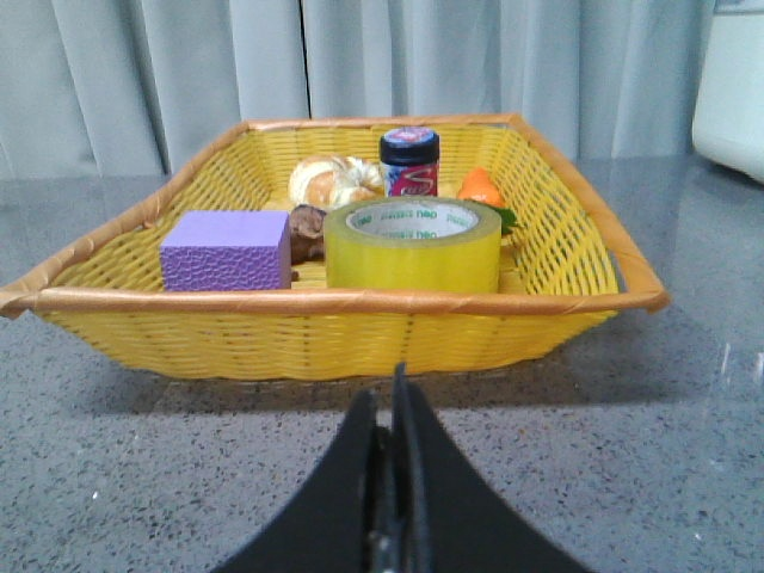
Which way along the image's horizontal axis does the purple sponge block at x=216, y=250 need to go to meet the tape? Reply with left or right. right
Left or right: which way does the yellow basket at x=312, y=331 travel to reach the tape in this shot? right
For the tape to reach the yellow basket at x=312, y=331, which vertical direction in the image does it need to move? down
